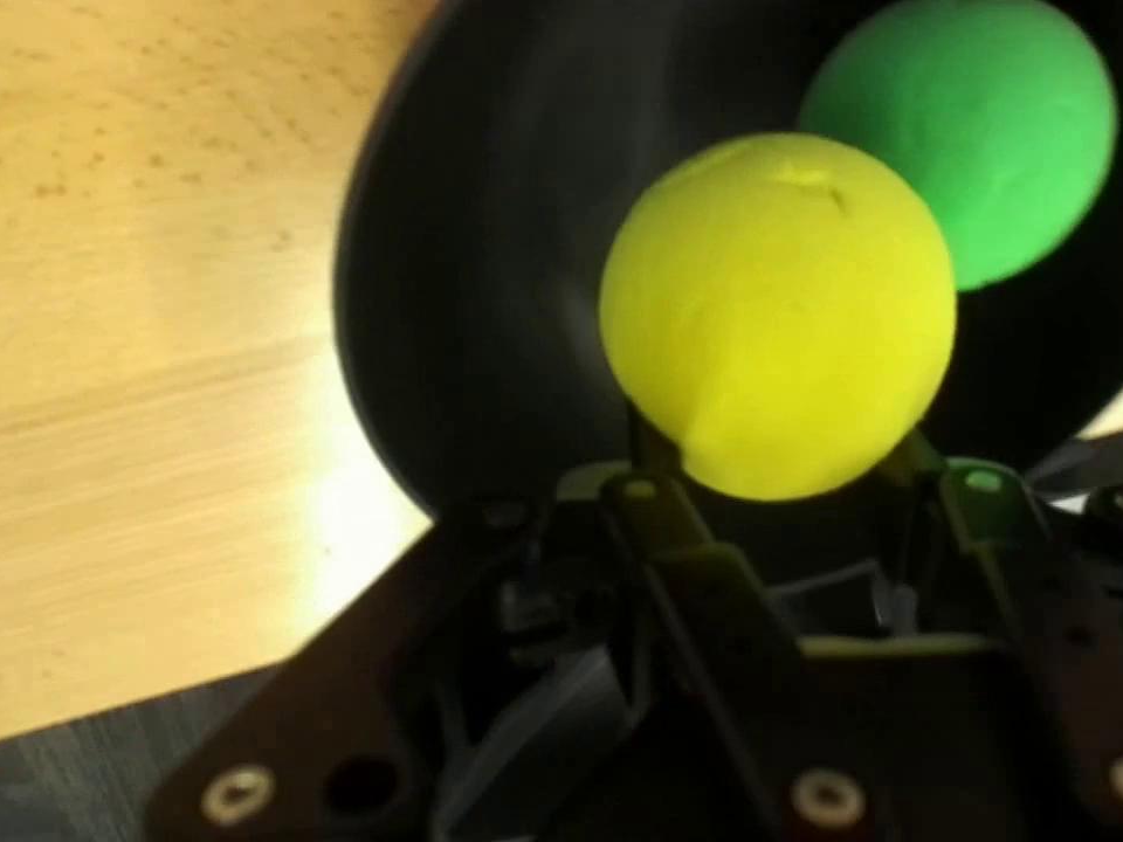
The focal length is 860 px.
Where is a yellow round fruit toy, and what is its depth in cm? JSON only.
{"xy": [779, 282], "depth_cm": 12.6}
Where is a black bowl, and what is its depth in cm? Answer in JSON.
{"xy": [562, 95], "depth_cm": 18.5}
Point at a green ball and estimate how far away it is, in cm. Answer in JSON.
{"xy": [962, 89], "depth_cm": 13.7}
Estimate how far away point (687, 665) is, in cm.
8.3
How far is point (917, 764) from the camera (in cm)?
7.9
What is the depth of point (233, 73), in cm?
17.1
